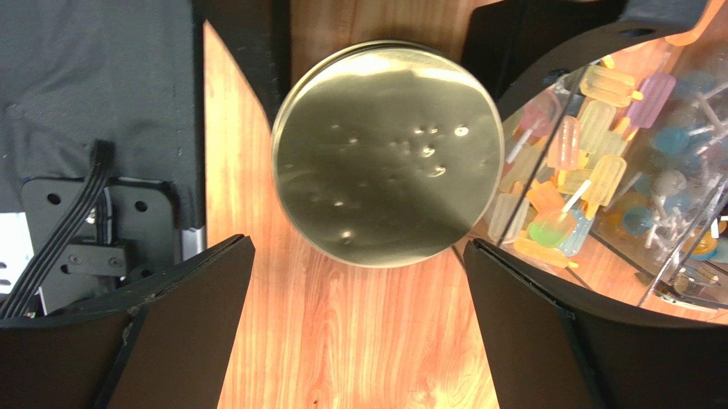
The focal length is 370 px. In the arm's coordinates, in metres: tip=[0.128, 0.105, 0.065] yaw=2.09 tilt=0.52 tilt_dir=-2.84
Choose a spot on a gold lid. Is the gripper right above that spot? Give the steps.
Gold lid: at (389, 153)
Going straight down, the gripper lands at: (357, 245)
Gap right in the picture ≈ 0.010 m
Gap up in the picture ≈ 0.040 m
Picture right, in the arm's axes = (cos(yaw), sin(yaw)) = (cos(2.09), sin(2.09)) = (-0.496, 0.868)
Picture up, in the arm's axes = (-sin(yaw), cos(yaw)) = (-0.868, -0.496)
Move = gap right × picture right + gap up × picture up = 0.010 × (-0.496, 0.868) + 0.040 × (-0.868, -0.496) = (-0.040, -0.011) m
Goal = tip + move = (0.128, 0.105) + (-0.040, -0.011) = (0.088, 0.094) m
Length of the move = √((-0.040)² + (-0.011)²) = 0.041 m
Lined up (within 0.02 m)? 0.041 ≥ 0.02, so no
